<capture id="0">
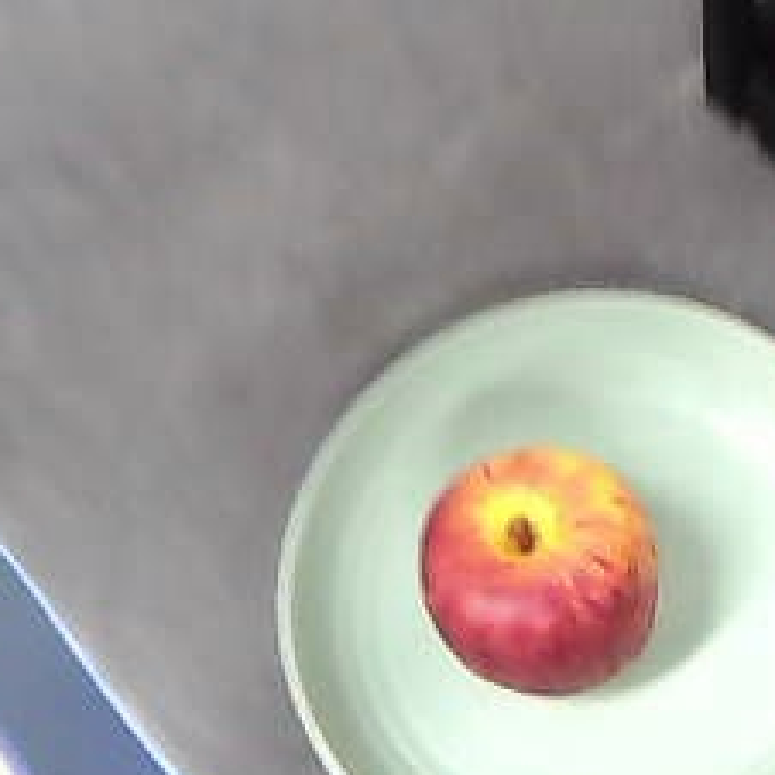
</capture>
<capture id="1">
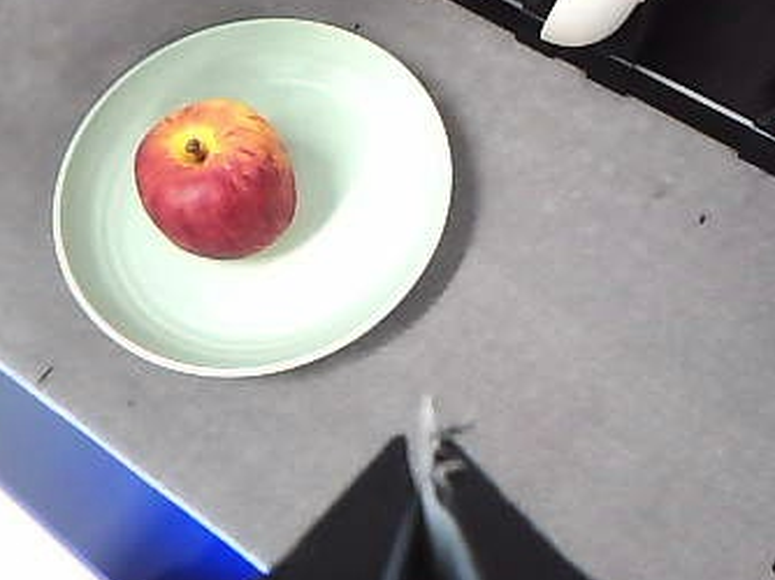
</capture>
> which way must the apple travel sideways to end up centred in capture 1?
right
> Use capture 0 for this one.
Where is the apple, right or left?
right
